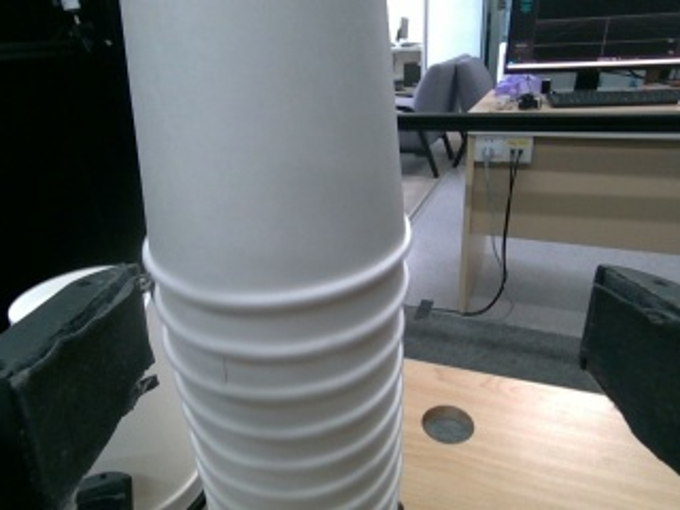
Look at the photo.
Q: depth of the spot at (536, 317)
Answer in a sentence.
A: From where the picture was taken, the spot at (536, 317) is about 173cm away.
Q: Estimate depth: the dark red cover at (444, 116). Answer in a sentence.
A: I don't see the dark red cover anywhere in the frame.
Q: Give the pixel coordinates of a monitor.
A: (621, 26)
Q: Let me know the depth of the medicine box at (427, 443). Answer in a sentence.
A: This image doesn't seem to have a medicine box in it.
Q: Which one is more distant from the lens: the spot at (617, 287) or the spot at (649, 190)? Answer in a sentence.
A: From the camera's viewpoint, the farther of the spot at (617, 287) and the spot at (649, 190) is the spot at (649, 190).
